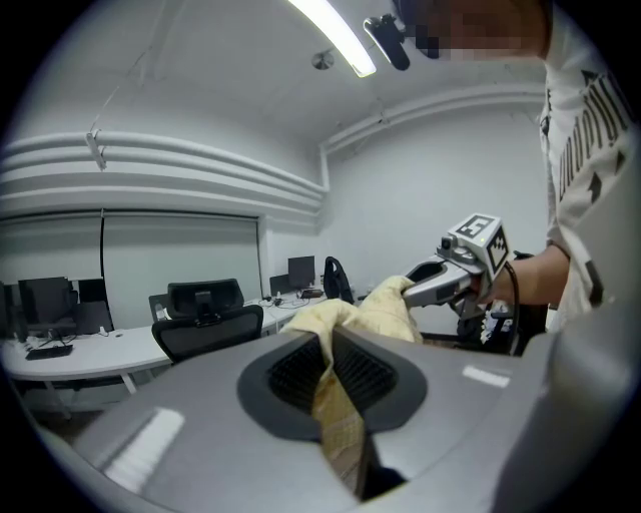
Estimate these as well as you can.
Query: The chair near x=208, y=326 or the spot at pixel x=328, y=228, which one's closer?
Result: It looks like the chair near x=208, y=326 is nearer.
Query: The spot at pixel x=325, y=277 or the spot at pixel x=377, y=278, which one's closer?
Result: It looks like the spot at pixel x=325, y=277 is nearer.
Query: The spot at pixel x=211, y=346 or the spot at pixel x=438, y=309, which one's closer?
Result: It looks like the spot at pixel x=211, y=346 is nearer.
